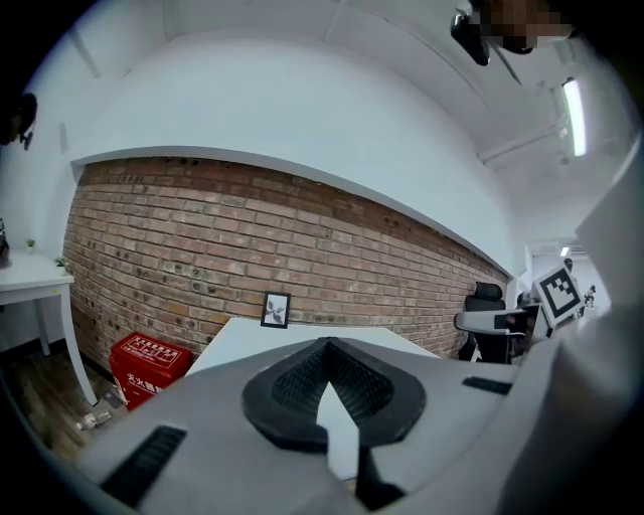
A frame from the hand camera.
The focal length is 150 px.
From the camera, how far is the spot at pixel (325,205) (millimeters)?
The spot at pixel (325,205) sits 726 mm from the camera.

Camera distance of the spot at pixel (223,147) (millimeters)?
The camera sees the spot at pixel (223,147) at a depth of 461 mm.

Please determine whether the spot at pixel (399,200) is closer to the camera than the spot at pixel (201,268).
nope

